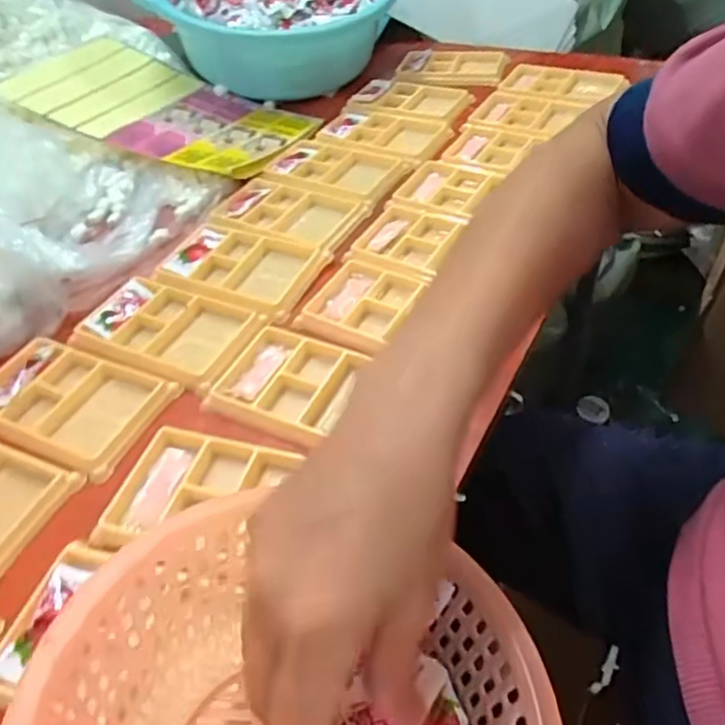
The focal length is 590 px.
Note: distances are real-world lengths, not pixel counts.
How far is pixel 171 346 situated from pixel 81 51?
46.7 centimetres

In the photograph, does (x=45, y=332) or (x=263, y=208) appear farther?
(x=263, y=208)

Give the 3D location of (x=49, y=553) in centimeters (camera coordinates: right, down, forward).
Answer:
(-17.5, 10.6, 35.4)

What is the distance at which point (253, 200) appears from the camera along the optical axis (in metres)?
0.550

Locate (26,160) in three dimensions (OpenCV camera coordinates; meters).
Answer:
(-0.308, -0.187, 0.555)

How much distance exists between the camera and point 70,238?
56.3 cm

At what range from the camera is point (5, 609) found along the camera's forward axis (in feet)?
1.102

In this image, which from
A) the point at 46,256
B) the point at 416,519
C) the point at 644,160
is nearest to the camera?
the point at 416,519

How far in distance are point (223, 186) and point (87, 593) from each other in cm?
41.7

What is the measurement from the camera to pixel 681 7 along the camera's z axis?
3.269ft

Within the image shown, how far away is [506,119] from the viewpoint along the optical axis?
1.972ft

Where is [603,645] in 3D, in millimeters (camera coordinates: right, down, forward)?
(167, 194, 416)

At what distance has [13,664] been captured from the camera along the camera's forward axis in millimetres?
303

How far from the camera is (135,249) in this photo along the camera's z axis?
52.6 centimetres

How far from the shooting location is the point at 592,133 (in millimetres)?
289

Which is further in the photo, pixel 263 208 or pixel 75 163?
pixel 75 163

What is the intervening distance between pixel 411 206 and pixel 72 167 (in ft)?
1.127

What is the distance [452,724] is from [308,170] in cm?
48.6

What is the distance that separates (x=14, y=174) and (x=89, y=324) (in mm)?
197

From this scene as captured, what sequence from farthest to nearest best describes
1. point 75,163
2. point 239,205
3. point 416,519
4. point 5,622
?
point 75,163 → point 239,205 → point 5,622 → point 416,519

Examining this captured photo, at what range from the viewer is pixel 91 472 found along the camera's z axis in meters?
0.384

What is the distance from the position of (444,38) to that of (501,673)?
2.565 ft

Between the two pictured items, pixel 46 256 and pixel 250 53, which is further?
pixel 250 53
